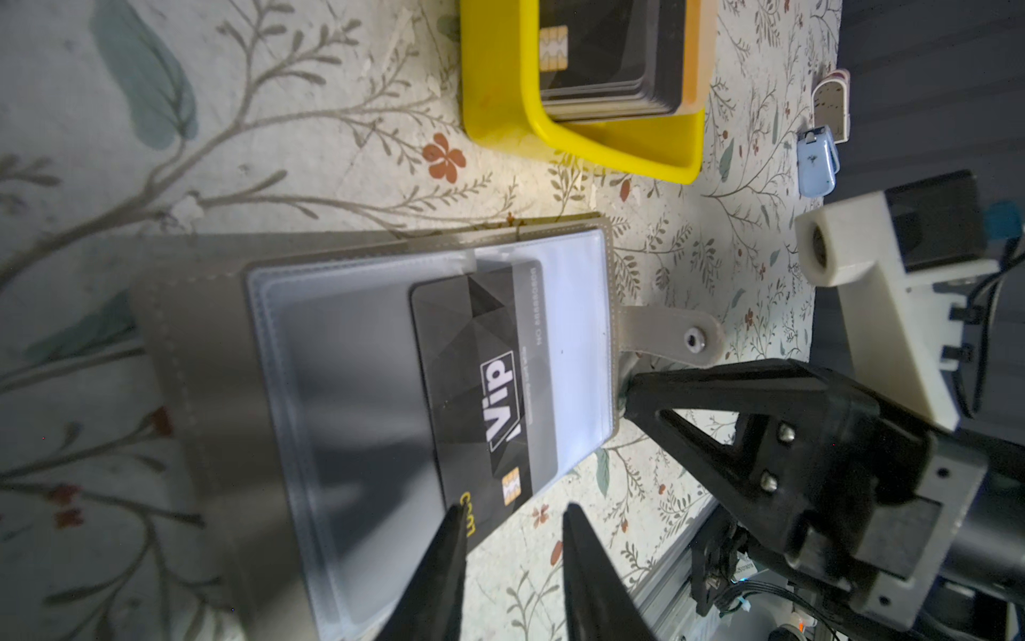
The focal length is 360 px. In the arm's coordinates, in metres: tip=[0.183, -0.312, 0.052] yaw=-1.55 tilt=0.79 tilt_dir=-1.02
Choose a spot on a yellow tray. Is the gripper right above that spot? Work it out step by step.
Yellow tray: at (670, 152)
Where the gripper would land: (454, 486)
Error right in the picture: about 0.085 m
Error up in the picture: about 0.107 m
Picture right, in the arm's axes = (cos(yaw), sin(yaw)) = (cos(-1.55), sin(-1.55)) = (0.021, -1.000)
Picture up, in the arm's axes = (-sin(yaw), cos(yaw)) = (1.000, 0.021)
Move = error right * picture right + error up * picture up = 0.085 * (0.021, -1.000) + 0.107 * (1.000, 0.021) = (0.109, -0.083) m
New position = tip + move = (0.183, -0.312) + (0.109, -0.083) = (0.292, -0.395) m
Length of the move = sqrt(0.109^2 + (-0.083)^2) = 0.137 m
Lined up (within 0.02 m)? 0.137 >= 0.02, so no
